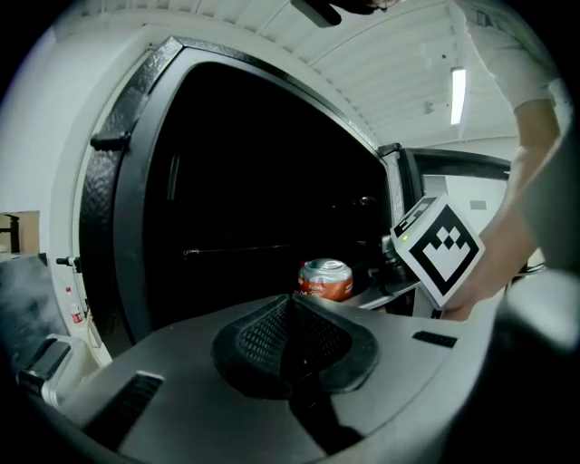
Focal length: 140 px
Operator: Which is the more distant of the surface at (313, 275) and the surface at (370, 116)?
Robot: The surface at (370, 116)
Operator: Are the camera and the surface at (330, 292) separated by more than 57 mm?
Robot: Yep
Operator: Now find how far the surface at (330, 292) is from the surface at (370, 116).
Robot: 2955 mm
